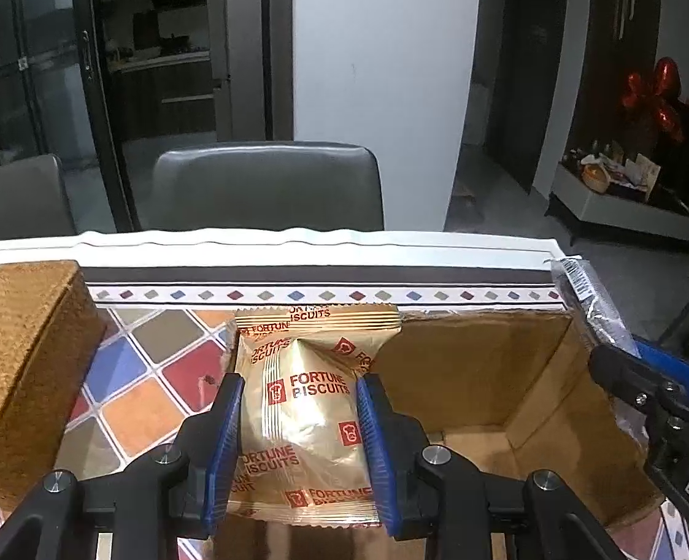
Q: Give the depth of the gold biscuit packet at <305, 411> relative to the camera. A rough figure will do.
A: 0.10 m.
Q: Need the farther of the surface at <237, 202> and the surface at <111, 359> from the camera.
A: The surface at <237, 202>.
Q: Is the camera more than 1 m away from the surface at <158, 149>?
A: Yes.
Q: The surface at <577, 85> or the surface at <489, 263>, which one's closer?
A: The surface at <489, 263>.
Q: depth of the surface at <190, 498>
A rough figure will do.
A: 0.06 m.
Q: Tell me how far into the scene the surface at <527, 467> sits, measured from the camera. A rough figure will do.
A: 0.26 m.
